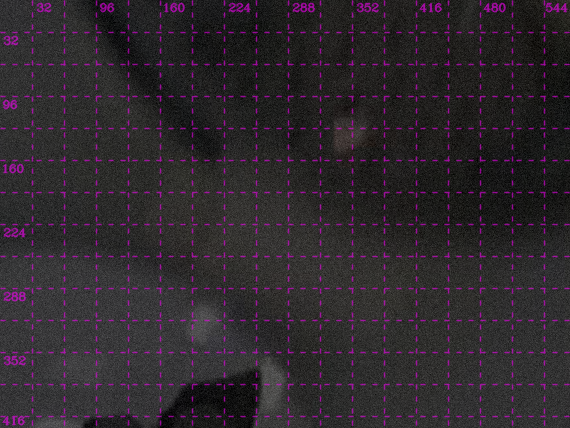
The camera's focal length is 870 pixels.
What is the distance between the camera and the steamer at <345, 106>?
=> 35.6 cm
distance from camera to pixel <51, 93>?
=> 45.6 cm
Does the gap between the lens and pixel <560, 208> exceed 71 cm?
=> Nope
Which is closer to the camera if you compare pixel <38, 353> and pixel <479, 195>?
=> Pixel <479, 195>
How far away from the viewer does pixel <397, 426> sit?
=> 53.4 cm
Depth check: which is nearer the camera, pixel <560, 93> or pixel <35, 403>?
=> Pixel <560, 93>
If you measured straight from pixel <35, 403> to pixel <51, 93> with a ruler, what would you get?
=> 15.5 cm
